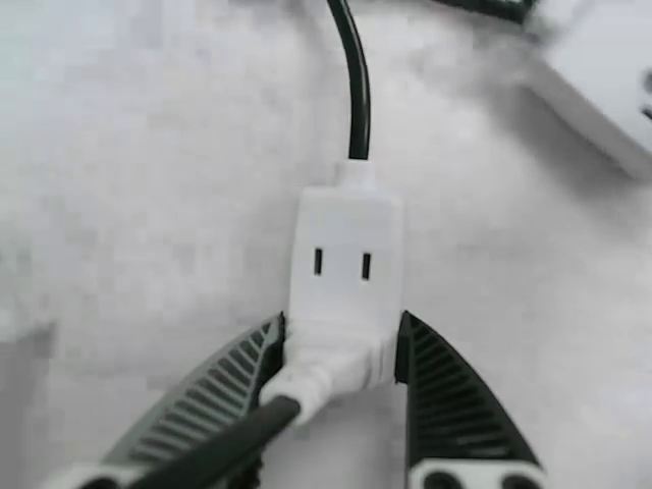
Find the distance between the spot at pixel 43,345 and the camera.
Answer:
About 14.4 centimetres
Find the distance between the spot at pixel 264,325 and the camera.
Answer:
About 12.5 centimetres
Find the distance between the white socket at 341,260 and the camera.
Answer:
About 12.3 centimetres
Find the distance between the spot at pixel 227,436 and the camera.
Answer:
About 8.0 centimetres
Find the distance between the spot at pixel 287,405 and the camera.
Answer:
About 9.3 centimetres
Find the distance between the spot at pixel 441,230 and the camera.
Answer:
About 13.1 centimetres
